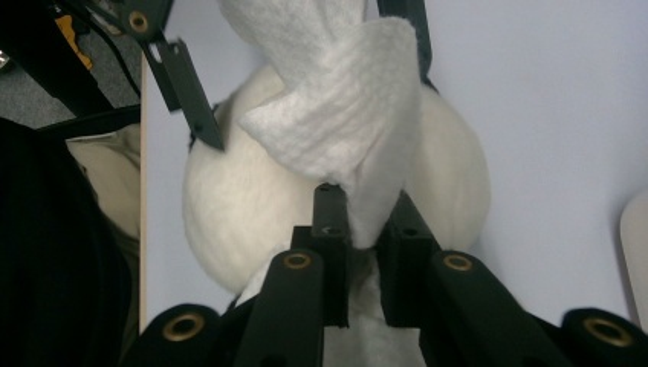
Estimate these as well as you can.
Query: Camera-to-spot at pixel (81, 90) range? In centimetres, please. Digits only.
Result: 46.5
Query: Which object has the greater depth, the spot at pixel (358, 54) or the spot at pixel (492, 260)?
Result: spot at pixel (492, 260)
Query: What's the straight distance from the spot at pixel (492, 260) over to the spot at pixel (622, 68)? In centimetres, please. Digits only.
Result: 18.1
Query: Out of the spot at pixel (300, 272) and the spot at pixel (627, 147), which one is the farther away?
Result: spot at pixel (627, 147)
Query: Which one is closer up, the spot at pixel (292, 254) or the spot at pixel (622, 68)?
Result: spot at pixel (292, 254)
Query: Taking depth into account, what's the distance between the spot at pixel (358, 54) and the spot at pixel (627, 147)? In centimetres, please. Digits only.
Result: 25.6
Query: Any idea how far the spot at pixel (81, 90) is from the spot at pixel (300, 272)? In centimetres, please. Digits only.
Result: 54.3
